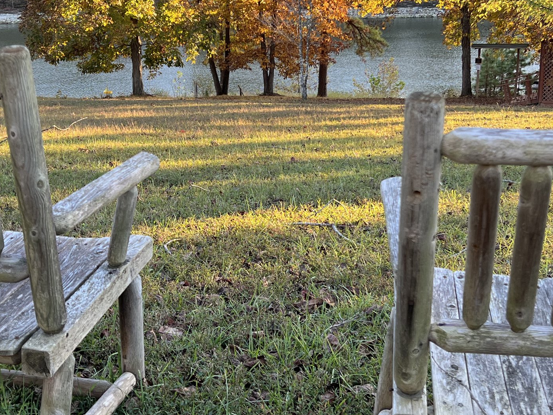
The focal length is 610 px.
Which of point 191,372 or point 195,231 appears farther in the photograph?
point 195,231

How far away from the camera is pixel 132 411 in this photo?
2.48 m

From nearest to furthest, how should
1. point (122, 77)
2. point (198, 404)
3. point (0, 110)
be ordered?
1. point (198, 404)
2. point (0, 110)
3. point (122, 77)

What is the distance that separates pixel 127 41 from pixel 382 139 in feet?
51.1

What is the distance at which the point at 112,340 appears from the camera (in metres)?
3.05

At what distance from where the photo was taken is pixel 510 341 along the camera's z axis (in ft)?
4.75

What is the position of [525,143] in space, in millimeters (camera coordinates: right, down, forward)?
(491, -127, 1190)

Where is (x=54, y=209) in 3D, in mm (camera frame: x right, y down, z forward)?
(-630, 5, 1722)

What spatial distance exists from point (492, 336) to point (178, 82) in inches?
1159

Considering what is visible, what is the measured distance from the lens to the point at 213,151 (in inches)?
281

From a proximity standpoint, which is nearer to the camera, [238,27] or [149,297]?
[149,297]

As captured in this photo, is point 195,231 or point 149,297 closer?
point 149,297

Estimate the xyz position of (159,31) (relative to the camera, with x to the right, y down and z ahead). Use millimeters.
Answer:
(-4033, -6065, 20583)

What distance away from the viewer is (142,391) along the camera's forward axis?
101 inches

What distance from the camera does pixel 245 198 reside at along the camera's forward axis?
517 centimetres

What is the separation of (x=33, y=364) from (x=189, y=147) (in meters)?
5.73

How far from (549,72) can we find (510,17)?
9.15 ft

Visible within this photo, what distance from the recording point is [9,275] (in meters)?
1.73

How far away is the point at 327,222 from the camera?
450cm

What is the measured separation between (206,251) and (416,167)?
287 cm

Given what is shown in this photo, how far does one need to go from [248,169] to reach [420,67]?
84.5 feet

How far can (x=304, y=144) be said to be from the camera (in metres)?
7.58

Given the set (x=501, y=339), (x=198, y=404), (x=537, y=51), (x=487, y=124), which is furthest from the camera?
(x=537, y=51)
